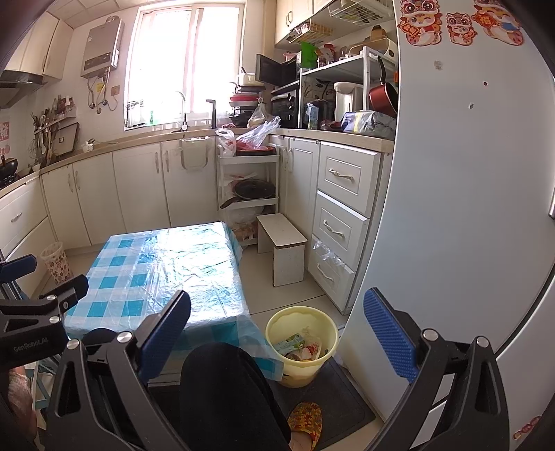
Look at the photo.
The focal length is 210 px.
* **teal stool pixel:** Not visible
* **point (275, 261) depth estimate:** 1.068 metres
